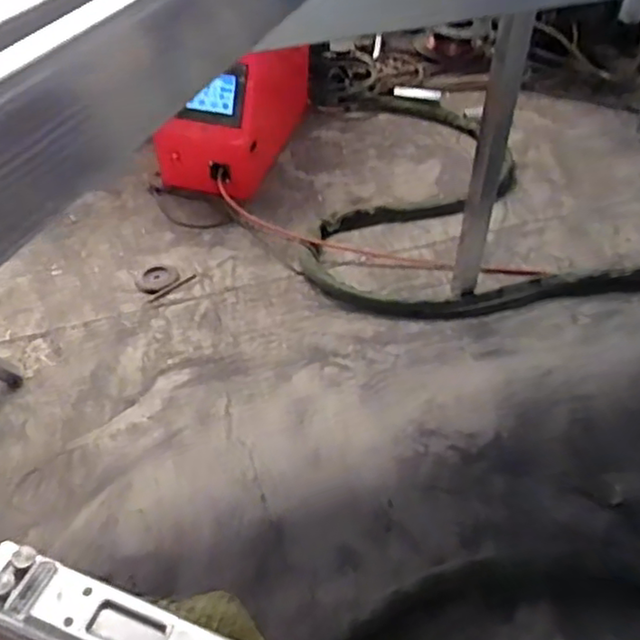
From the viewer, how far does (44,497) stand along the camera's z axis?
110.9 cm

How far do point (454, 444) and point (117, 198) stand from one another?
110.2 cm

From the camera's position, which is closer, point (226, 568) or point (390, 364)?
point (226, 568)

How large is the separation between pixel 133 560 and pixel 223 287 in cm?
65.2

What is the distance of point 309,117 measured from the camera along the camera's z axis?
6.579ft

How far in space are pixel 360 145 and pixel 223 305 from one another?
2.491 ft

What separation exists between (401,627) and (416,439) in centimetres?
33.2

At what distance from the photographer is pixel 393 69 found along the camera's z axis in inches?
87.91

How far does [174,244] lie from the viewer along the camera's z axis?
1.623 metres

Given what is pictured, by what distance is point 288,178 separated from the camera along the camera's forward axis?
1.870 m

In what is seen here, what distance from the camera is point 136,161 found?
177.7cm

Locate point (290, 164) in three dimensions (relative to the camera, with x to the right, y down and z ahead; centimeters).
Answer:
(-8.4, -44.6, 188.7)

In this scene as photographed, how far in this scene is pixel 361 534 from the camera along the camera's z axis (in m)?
1.041

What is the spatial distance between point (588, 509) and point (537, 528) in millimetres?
125

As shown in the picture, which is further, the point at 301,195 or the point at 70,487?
the point at 301,195

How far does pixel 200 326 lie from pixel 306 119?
87.8 cm

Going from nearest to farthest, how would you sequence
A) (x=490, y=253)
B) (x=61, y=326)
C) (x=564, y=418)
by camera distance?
(x=564, y=418)
(x=61, y=326)
(x=490, y=253)

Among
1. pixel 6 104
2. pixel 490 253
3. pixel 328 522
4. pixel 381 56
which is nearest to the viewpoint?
pixel 6 104

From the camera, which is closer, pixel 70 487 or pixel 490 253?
pixel 70 487

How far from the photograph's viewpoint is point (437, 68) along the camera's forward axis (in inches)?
89.23

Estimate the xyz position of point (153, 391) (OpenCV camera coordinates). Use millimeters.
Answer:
(-325, 140, 1289)

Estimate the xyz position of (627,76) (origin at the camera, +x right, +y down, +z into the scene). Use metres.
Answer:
(1.048, -0.829, 2.249)

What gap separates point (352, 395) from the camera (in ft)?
4.178
